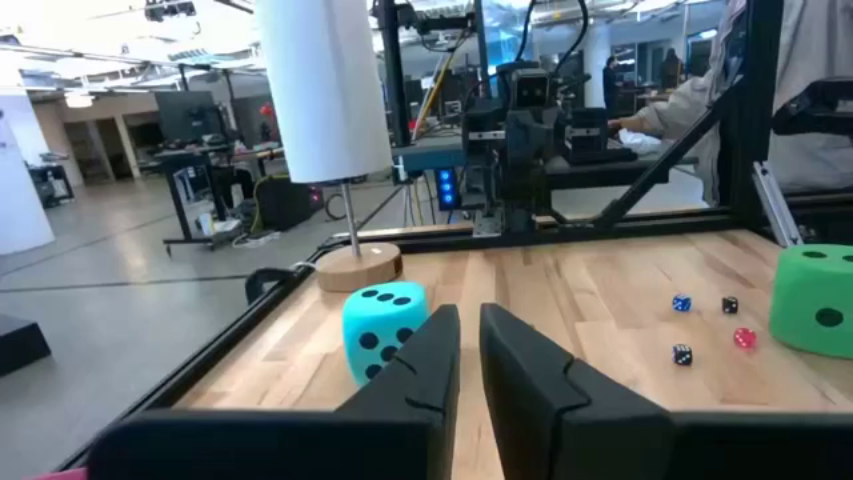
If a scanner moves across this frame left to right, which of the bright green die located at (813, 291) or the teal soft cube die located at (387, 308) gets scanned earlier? The teal soft cube die
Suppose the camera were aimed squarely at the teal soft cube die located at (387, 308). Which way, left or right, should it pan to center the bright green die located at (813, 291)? Right
